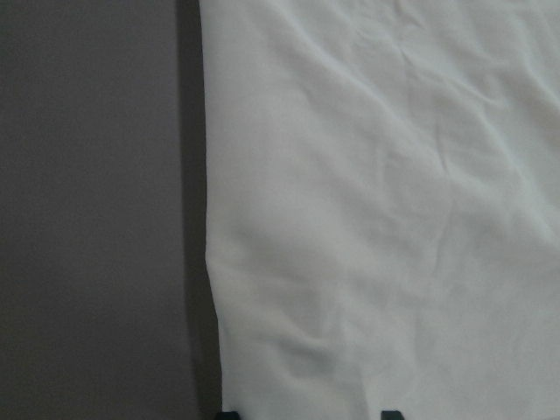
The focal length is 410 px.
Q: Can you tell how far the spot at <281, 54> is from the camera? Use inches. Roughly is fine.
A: 7in.
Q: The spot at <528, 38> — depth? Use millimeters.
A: Looks like 232mm.
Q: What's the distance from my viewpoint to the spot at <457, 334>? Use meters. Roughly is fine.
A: I'd say 0.19m.
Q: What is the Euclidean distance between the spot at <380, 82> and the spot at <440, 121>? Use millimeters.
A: Straight line: 37mm.
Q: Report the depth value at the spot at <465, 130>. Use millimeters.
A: Its depth is about 207mm.
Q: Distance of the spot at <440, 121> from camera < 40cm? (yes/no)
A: yes
